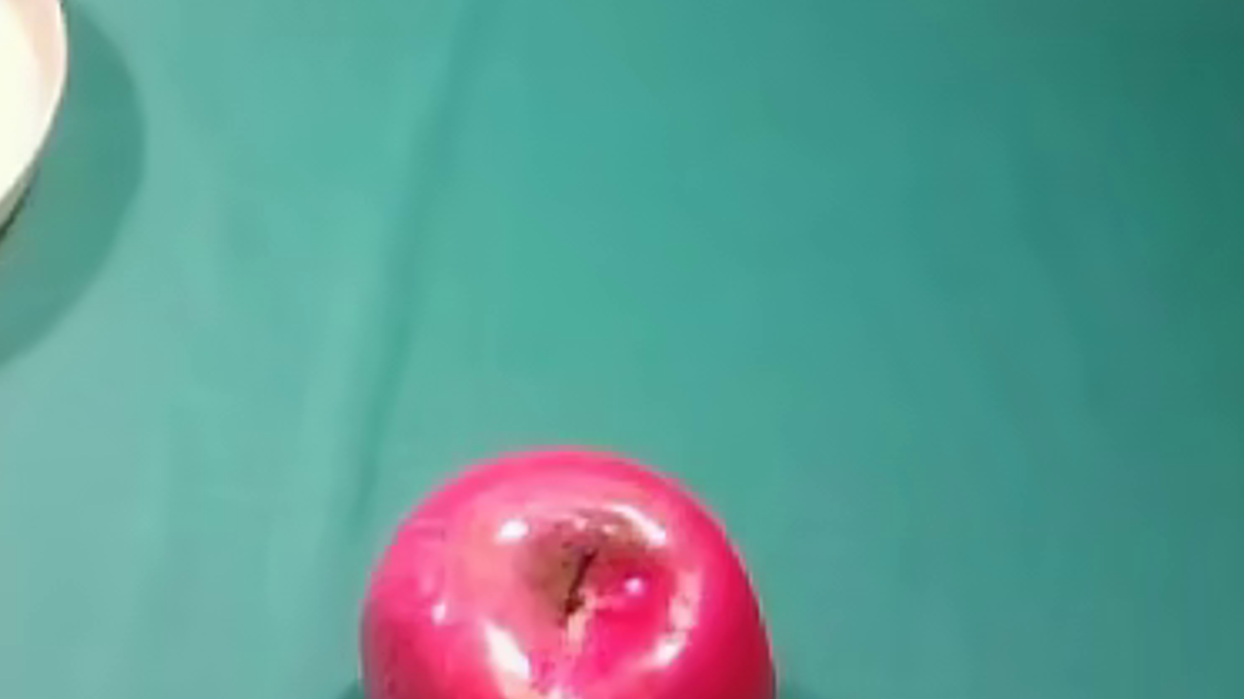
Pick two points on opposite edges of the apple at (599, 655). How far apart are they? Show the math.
Actual span: about 7.4 cm
Edges: (365, 602), (772, 695)
Apparent span = sqrt((772 - 365)^2 + (695 - 602)^2) = 417 px
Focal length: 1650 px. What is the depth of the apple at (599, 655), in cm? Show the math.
Depth = focal length * actual span / apparent span = 1650 * 7.4 / 417 = 29.3 cm
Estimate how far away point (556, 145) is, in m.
0.439
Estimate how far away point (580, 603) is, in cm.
28.8
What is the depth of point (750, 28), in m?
0.464
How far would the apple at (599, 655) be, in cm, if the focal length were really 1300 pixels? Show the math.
Depth = focal length * actual span / apparent span = 1300 * 7.4 / 417 = 23.1 cm
